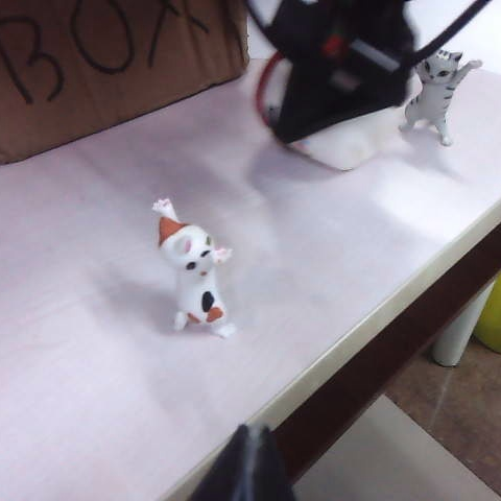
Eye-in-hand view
What advance is still needed to bring the fingertips level with the box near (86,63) (inches)? Leave out the unit.
9.3

Horizontally speaking, is the small white-orange cat near (194,271) right of the tool tip?
nope

Give the two-axis move, ignoring depth, that centers the gripper on the box. Use inches. Leave out the unit. Positive means left and down.
(4.8, -1.6)

wrist camera: gripper needs up or down to point at the grey-striped cat near (436,88)?
up

What's the left-right separation from the fingertips to the grey-striped cat near (436,88) (inches)? Leave out the unit. Count left as positive.
-3.3

How far to go forward till I'm level with the small white-orange cat near (194,271) (inches)? Leave out the unit.
3.5

